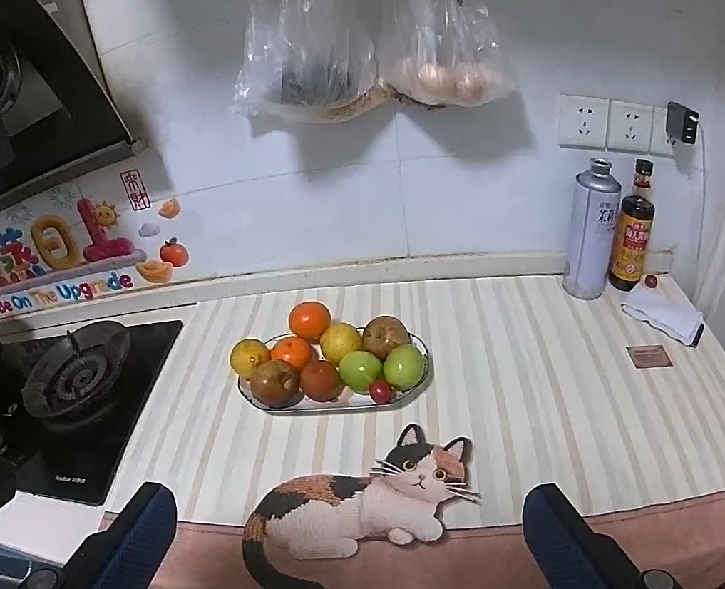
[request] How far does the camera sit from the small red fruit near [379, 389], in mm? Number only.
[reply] 548
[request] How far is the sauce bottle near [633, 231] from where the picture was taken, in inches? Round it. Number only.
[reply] 26
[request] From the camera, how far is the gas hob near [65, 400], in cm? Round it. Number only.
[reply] 63
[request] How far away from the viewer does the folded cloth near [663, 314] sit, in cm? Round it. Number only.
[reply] 64
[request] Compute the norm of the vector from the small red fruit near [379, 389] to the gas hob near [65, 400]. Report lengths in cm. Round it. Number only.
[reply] 55
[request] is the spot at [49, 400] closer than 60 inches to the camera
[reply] yes
